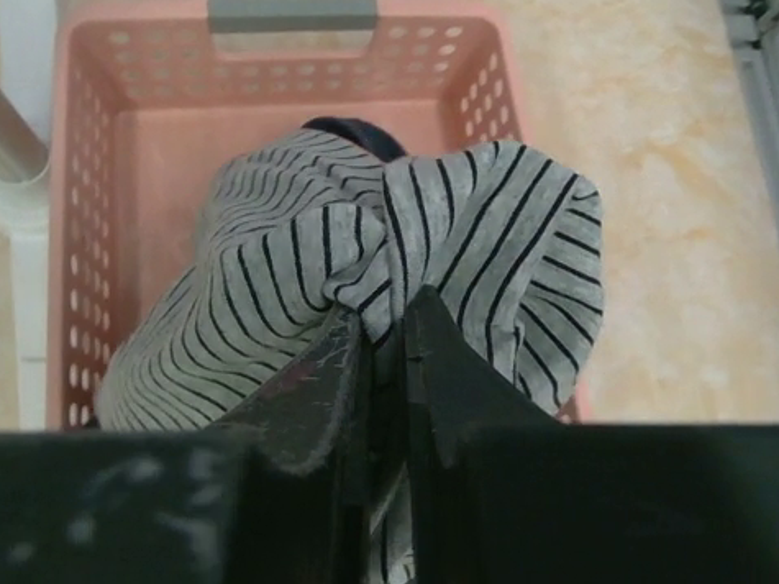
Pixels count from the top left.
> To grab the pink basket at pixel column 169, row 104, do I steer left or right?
Confirmed: left.
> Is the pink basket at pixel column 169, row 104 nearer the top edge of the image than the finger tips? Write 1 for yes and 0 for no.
1.
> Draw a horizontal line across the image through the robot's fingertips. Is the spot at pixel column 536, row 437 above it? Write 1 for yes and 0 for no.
0.
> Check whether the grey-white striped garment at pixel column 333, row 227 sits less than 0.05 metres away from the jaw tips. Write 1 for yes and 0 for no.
1
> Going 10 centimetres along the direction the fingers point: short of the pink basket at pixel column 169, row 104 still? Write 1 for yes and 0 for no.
1
